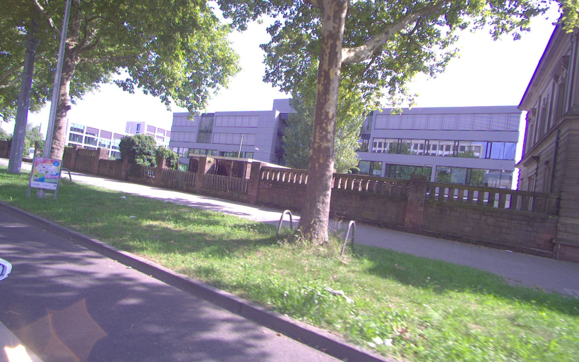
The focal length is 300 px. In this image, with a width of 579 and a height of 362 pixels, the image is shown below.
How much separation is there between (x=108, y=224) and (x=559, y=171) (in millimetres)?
15792

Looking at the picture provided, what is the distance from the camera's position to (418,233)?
44.0ft

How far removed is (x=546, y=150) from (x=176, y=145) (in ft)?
241

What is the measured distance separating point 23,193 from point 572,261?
18965 millimetres

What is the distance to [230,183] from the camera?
63.4 ft

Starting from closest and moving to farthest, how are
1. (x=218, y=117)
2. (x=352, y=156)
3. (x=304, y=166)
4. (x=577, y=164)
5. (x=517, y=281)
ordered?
(x=517, y=281) → (x=577, y=164) → (x=304, y=166) → (x=352, y=156) → (x=218, y=117)

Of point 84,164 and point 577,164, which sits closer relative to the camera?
point 577,164

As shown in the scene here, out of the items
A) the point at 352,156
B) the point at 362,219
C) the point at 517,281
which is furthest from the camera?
the point at 352,156

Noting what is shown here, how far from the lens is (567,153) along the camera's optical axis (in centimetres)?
1112

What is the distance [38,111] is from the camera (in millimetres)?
37419

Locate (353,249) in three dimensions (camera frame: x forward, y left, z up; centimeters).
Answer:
(691, -146, -134)

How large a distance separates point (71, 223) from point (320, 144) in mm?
5717

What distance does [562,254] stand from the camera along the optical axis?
431 inches

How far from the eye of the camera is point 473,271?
6.97 metres

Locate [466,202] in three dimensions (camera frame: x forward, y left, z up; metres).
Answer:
(13.07, -7.74, -0.57)

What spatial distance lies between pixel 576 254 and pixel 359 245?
8.78m

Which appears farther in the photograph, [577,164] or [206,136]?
[206,136]

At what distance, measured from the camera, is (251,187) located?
18.5 m

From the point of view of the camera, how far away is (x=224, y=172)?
21.4 m

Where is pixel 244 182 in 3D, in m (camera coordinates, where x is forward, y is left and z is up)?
(18.83, 2.97, 0.41)

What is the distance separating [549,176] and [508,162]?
31299mm

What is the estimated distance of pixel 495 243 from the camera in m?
12.0
